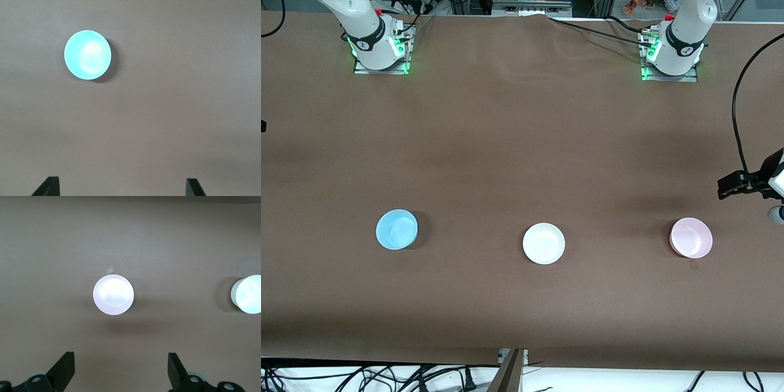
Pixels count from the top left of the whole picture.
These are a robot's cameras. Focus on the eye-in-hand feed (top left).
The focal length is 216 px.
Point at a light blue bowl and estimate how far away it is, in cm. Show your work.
Location: (88, 54)
Edge pixels: (87, 30), (87, 79)
Span in the image = 79 − 30 = 49 px
Actual span ≈ 12.3 cm
Depth = focal length × actual span / span in the image = 216 × 12.3 / 49 = 54.2 cm
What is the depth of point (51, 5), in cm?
56.6
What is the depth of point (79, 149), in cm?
62.0
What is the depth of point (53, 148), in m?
0.628
